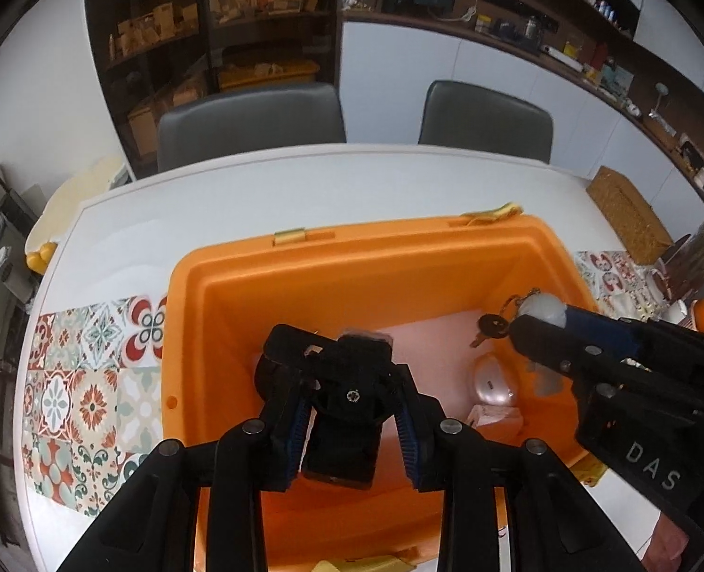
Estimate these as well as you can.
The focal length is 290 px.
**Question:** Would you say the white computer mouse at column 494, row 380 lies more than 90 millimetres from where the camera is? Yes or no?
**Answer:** Yes.

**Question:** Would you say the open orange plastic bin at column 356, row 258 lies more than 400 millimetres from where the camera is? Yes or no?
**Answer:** No.

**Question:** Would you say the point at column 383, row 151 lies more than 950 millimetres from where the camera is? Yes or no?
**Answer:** No.

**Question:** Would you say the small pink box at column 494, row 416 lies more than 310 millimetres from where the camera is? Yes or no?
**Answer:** No.

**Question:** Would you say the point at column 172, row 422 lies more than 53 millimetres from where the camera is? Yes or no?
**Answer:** Yes.

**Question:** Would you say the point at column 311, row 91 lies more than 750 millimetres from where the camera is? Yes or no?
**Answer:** No.

